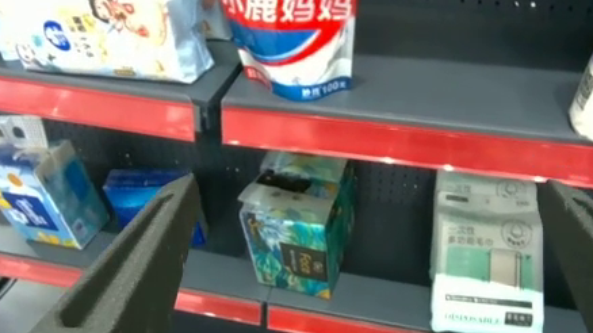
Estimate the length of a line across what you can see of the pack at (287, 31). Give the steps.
True span ≈ 12.6 cm
Edge pixels: (232, 31), (354, 31)
Apparent span = 354 − 232 = 122 px
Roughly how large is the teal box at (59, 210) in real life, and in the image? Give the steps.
True span ≈ 20.1 cm
Edge pixels: (12, 145), (86, 246)
Apparent span = √((86 − 12)² + (246 − 145)²) = 125 px
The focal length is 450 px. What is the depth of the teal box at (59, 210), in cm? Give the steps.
Distance = focal length × true span ÷ apparent span = 450 × 20.1 ÷ 125 = 72.4 cm
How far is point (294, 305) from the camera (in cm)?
73.5
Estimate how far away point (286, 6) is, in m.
0.422
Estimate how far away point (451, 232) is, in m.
0.727
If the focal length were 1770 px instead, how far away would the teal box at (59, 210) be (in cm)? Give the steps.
Distance = focal length × true span ÷ apparent span = 1770 × 20.1 ÷ 125 = 284.6 cm
